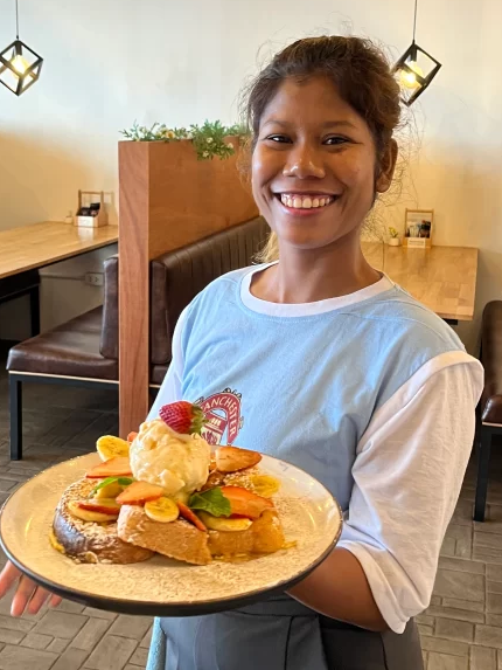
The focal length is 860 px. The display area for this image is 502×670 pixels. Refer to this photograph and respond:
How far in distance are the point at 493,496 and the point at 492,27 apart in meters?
3.10

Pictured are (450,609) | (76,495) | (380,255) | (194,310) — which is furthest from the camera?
(380,255)

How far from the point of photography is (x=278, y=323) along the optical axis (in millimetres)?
1247

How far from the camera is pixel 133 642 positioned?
290 cm

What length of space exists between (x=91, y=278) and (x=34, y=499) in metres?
5.41

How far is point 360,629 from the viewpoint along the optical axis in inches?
45.4

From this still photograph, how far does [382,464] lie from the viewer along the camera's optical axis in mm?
1101

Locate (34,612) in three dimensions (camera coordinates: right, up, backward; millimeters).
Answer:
(-301, -383, -1210)

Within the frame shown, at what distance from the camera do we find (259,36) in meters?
5.93

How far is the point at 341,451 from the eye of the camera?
1152mm

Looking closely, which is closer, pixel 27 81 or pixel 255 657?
pixel 255 657

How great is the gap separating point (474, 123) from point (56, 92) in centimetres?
301

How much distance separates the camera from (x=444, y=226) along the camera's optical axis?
5.92 meters

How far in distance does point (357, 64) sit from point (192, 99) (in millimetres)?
5122

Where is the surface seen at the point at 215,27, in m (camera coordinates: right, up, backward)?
(-0.25, 2.16, -5.99)

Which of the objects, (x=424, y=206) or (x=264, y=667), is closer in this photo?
(x=264, y=667)

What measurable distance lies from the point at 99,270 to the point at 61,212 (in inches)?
22.3

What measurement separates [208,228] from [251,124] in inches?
143

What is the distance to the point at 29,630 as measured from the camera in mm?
2963

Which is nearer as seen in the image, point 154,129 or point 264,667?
point 264,667

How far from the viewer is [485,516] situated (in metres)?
3.96

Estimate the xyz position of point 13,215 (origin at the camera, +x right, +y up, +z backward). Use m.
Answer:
(-1.83, 0.92, -6.57)

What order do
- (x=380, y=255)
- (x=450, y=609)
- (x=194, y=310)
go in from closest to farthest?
(x=194, y=310) < (x=450, y=609) < (x=380, y=255)
